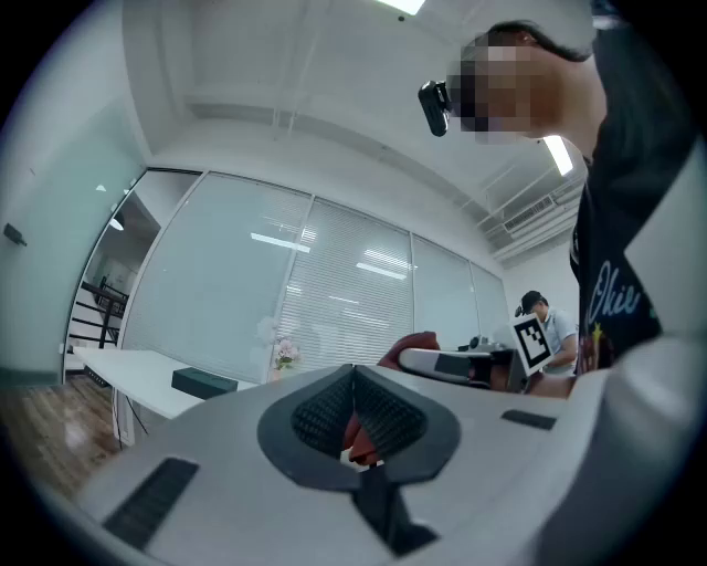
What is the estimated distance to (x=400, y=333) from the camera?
135.5 cm

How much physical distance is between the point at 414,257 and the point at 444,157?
5.421ft

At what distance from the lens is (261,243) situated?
3.900 ft

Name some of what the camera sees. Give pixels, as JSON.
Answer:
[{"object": "box", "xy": [203, 383]}]

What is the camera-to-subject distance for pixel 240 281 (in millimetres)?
1043

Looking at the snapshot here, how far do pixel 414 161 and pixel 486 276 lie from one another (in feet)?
7.014

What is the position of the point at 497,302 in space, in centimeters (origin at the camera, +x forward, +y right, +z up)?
(217.6, 229.8, -31.0)

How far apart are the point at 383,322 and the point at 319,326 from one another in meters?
0.525

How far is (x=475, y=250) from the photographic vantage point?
94.26 inches

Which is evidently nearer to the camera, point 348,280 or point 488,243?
point 348,280

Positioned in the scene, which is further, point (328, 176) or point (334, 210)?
point (328, 176)

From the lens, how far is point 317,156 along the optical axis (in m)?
1.812

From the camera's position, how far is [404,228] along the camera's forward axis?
6.051ft

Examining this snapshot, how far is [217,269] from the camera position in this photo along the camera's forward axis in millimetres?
1006

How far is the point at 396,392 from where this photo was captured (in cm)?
7.2

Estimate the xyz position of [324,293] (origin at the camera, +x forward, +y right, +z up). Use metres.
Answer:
(1.238, -0.223, -0.079)

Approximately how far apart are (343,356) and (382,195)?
6.201 ft

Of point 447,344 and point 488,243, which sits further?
point 488,243
